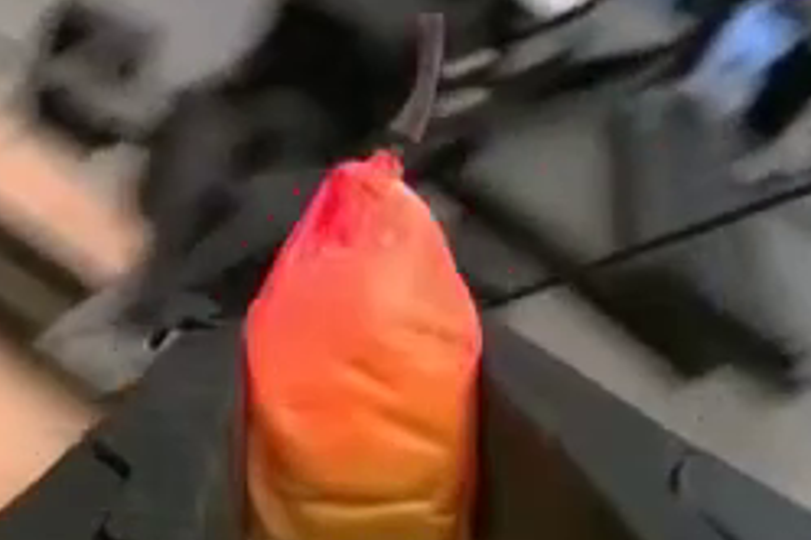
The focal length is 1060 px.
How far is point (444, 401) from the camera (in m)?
0.09
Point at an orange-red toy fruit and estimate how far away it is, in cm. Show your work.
Position in the image: (359, 369)
Edge pixels: (255, 297), (470, 297)
Size in pixels = 470 - 255 = 215 px
Physical size ≈ 1.9 cm
Depth = focal length × physical size / size in pixels = 1060 × 1.9 / 215 = 9.4 cm
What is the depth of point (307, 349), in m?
0.09
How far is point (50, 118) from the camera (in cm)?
39.2
